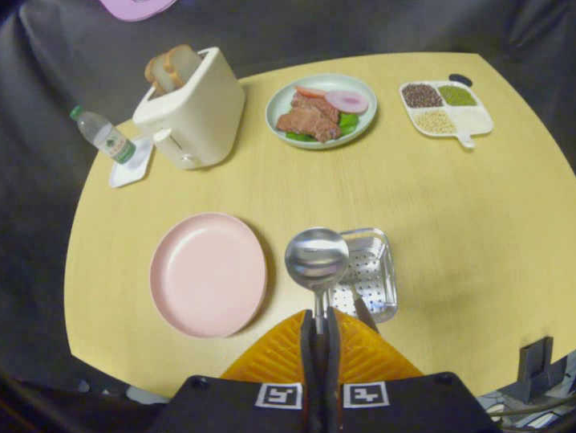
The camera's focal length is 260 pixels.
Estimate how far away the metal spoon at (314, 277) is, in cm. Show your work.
Real size ≈ 3.4 cm
Edge pixels: (286, 266), (334, 285)
Size in pixels = √((334 - 286)² + (285 - 266)²) = 52 px
Depth = focal length · real size / size in pixels = 260 · 3.4 / 52 = 17.0 cm
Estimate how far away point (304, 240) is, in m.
0.17
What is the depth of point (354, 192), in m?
0.38
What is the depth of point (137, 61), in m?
0.50
